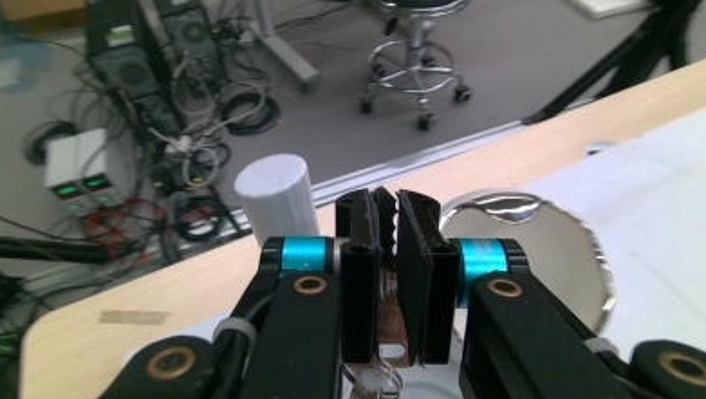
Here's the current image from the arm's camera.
Operator: The point at column 371, row 42 closer than 0.77 m to the lens? Yes or no?
Robot: No.
Operator: Tell me the distance from the viewpoint to the point at column 584, row 92.
Robot: Around 1.36 m.
Operator: Which of the point at column 47, row 260 and the point at column 157, row 105 is at the front, depth-wise?
Robot: The point at column 47, row 260.
Operator: What's the depth to the point at column 179, row 98?
Robot: Around 1.49 m.
